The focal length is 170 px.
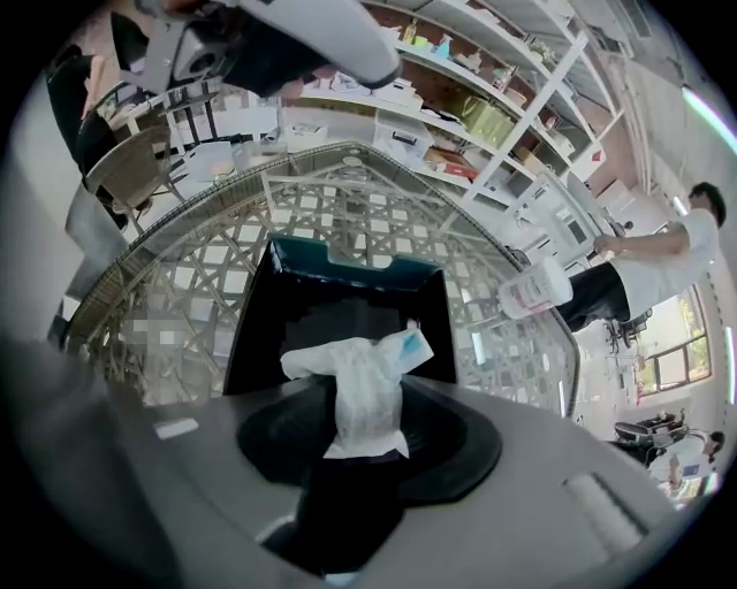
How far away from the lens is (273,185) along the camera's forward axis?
0.198 metres

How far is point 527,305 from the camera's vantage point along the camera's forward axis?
162mm

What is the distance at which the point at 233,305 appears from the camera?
13.4 centimetres

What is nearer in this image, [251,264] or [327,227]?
[251,264]

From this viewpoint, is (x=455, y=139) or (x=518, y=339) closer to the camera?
(x=518, y=339)

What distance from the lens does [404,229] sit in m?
0.220

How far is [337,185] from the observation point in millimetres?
226

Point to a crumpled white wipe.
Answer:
[363,385]

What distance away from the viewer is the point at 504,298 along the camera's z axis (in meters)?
0.188

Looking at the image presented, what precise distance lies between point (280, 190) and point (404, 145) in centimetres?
127.5

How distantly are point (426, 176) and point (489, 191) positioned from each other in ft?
2.357

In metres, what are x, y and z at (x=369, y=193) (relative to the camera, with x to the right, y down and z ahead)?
(-0.004, -0.140, 0.234)

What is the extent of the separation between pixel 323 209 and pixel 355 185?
0.074 m

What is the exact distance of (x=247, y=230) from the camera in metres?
0.165

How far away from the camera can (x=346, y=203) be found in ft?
0.705

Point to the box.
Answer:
(334, 311)

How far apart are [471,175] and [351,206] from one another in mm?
1937

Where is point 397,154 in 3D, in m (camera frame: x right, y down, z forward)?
(0.198, -1.013, 1.103)

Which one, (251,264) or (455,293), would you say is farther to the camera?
(455,293)
